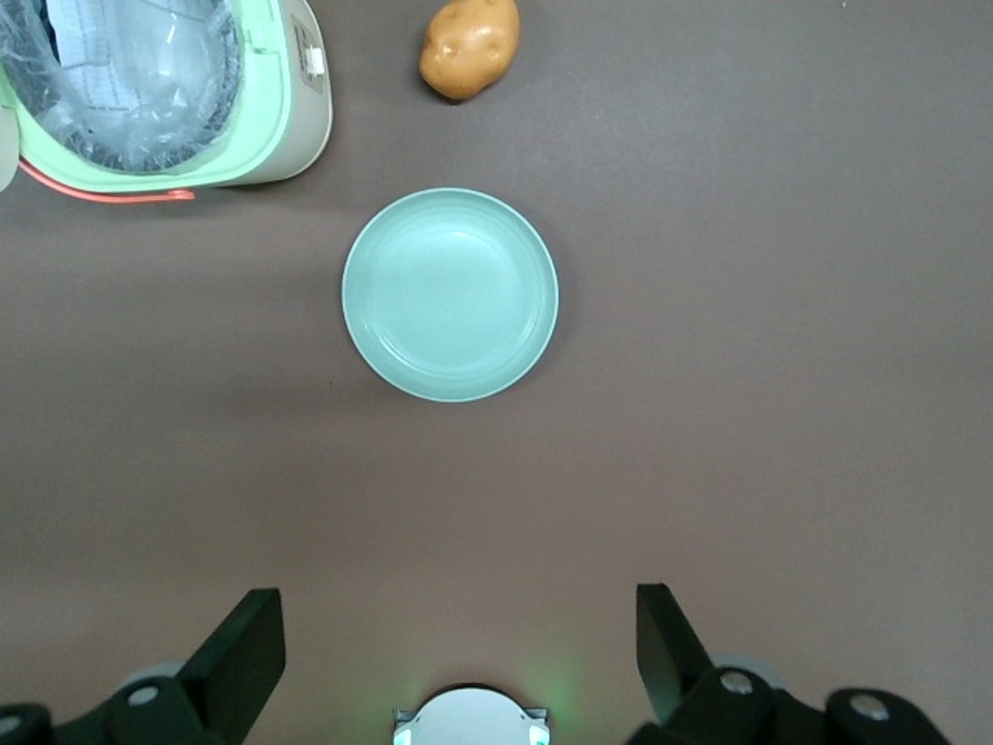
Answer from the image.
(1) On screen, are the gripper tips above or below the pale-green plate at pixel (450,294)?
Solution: The gripper tips appear below the pale-green plate at pixel (450,294) in the picture.
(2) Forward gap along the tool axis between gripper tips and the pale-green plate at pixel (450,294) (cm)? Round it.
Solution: Projected onto the approach axis, the distance from the fingertips to the pale-green plate comes to 42 centimetres.
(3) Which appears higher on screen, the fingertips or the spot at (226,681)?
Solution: The fingertips are higher in the camera image.
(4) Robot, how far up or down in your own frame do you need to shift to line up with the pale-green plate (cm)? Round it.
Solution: Relative to where the jaws point in the wrist view, the pale-green plate is 7 centimetres up.
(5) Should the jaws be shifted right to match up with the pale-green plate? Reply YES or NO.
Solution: NO
